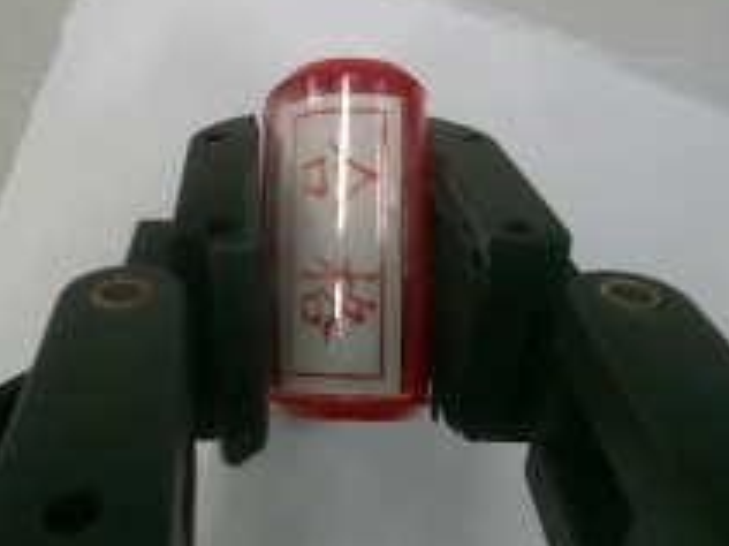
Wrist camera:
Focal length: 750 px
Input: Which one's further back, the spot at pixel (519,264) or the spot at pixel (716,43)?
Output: The spot at pixel (716,43) is deeper.
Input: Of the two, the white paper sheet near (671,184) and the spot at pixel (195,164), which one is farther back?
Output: The white paper sheet near (671,184) is the more distant one.
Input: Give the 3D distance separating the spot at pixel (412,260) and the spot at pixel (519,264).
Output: It's about 2.0 centimeters.
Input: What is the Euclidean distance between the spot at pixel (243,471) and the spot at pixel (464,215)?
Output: Somewhere around 6.2 centimeters.
